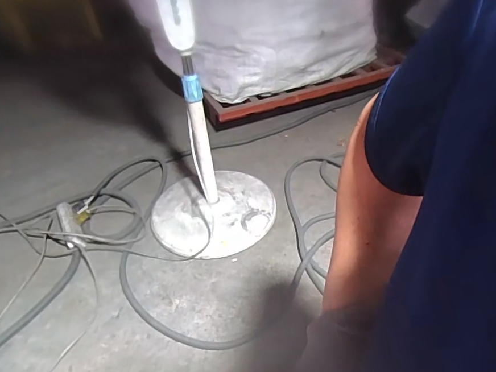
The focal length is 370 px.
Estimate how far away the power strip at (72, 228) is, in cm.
110.6
